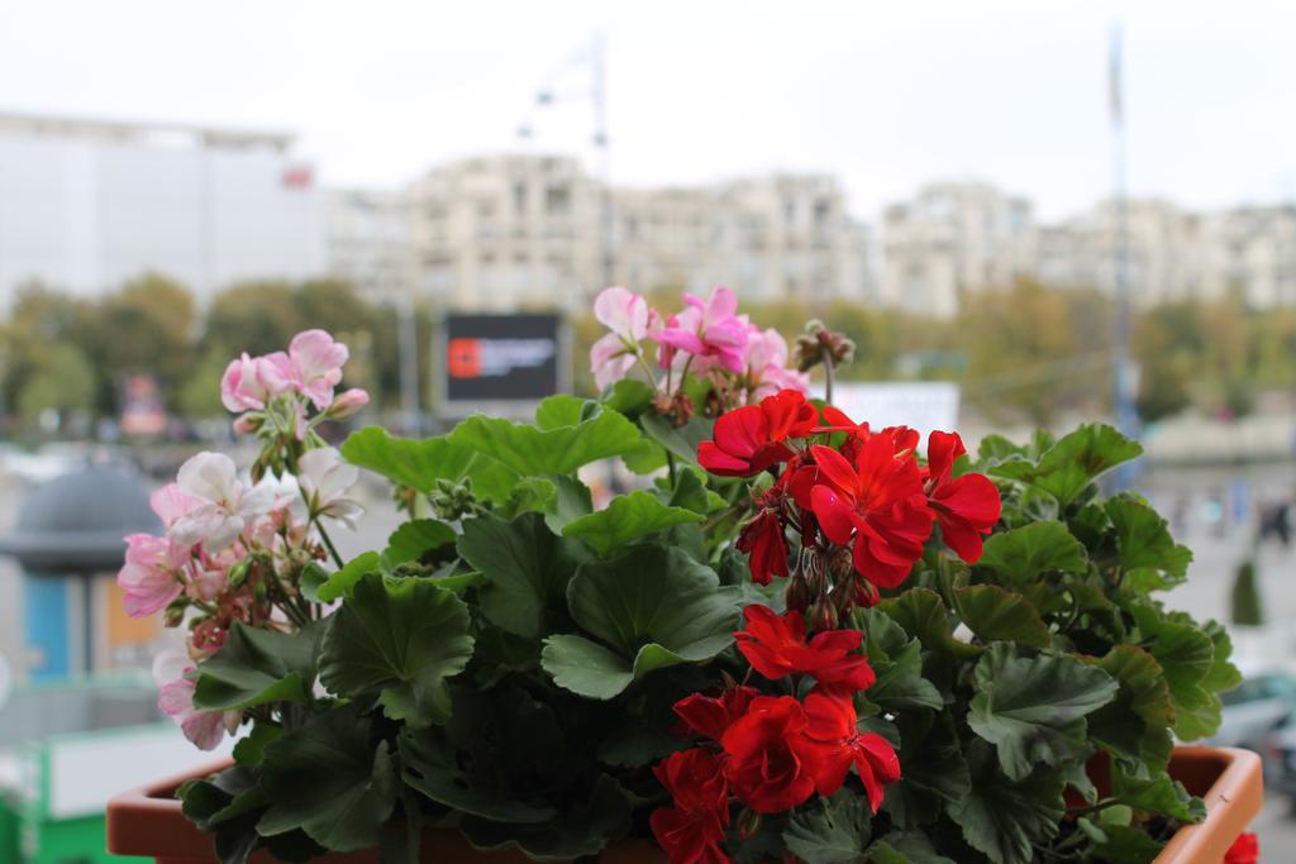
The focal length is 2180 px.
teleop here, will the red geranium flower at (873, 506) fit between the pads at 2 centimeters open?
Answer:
nope
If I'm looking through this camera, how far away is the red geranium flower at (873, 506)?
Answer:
approx. 78.2 centimeters
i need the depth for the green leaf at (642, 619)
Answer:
approx. 79.3 centimeters
